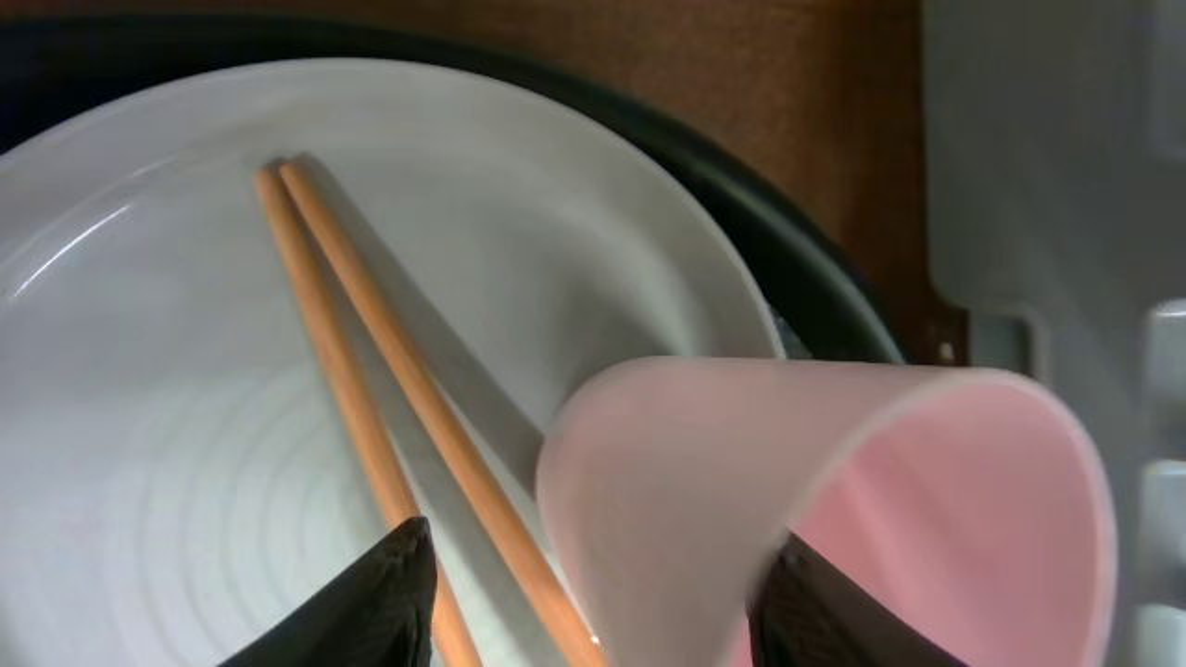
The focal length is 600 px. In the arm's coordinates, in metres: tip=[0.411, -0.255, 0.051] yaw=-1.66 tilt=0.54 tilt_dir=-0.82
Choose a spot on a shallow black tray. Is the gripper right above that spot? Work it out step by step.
Shallow black tray: at (80, 62)
Going straight down, the gripper lands at: (588, 548)
Offset right in the picture: about -0.074 m
Offset up in the picture: about 0.077 m
Picture right, in the arm's axes = (cos(yaw), sin(yaw)) = (cos(-1.66), sin(-1.66)) = (-0.089, -0.996)
Picture up, in the arm's axes = (-sin(yaw), cos(yaw)) = (0.996, -0.089)
Move = offset right * picture right + offset up * picture up = -0.074 * (-0.089, -0.996) + 0.077 * (0.996, -0.089) = (0.083, 0.067) m
Target = tip + move = (0.411, -0.255) + (0.083, 0.067) = (0.494, -0.188) m
Length of the move = sqrt(0.083^2 + 0.067^2) = 0.107 m
Lined up (within 0.02 m)? 0.107 >= 0.02, so no
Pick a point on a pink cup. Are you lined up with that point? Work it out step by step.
Pink cup: at (923, 465)
Going straight down, the gripper lands at: (588, 548)
Offset right in the picture: about 0.054 m
Offset up in the picture: about 0.013 m
Picture right, in the arm's axes = (cos(yaw), sin(yaw)) = (cos(-1.66), sin(-1.66)) = (-0.089, -0.996)
Picture up, in the arm's axes = (-sin(yaw), cos(yaw)) = (0.996, -0.089)
Move = offset right * picture right + offset up * picture up = 0.054 * (-0.089, -0.996) + 0.013 * (0.996, -0.089) = (0.008, -0.055) m
Target = tip + move = (0.411, -0.255) + (0.008, -0.055) = (0.419, -0.310) m
Length of the move = sqrt(0.008^2 + (-0.055)^2) = 0.056 m
Lined up (within 0.02 m)? 0.056 >= 0.02, so no
